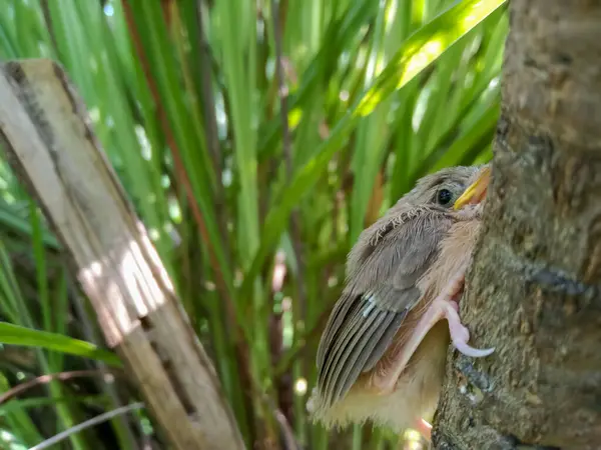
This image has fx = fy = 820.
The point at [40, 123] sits 15.6 cm from the camera.
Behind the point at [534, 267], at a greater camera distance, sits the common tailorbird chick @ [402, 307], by 4.4 cm.
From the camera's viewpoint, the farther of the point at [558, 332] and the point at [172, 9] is the point at [172, 9].
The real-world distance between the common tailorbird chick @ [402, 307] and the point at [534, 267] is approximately 4.6 cm.
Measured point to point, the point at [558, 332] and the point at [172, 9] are 12.7 cm apart.
